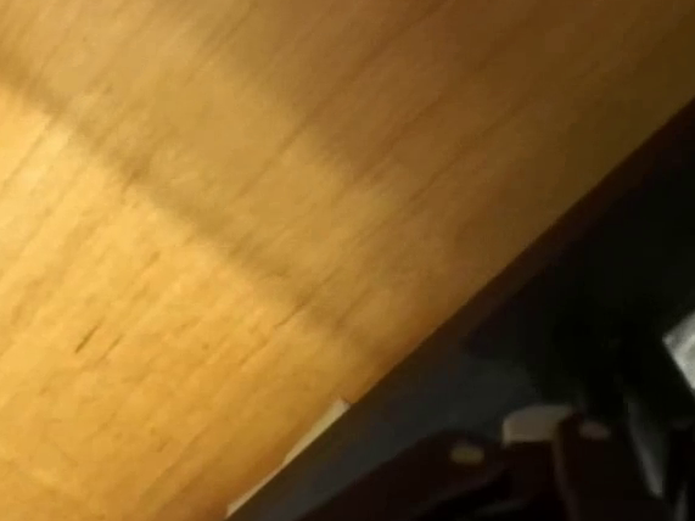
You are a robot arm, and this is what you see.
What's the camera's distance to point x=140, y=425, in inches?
10
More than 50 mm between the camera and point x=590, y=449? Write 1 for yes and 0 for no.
1
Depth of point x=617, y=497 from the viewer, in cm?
10
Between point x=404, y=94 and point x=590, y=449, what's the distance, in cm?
11
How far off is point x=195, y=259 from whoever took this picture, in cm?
23
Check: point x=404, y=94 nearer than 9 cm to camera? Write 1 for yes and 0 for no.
0
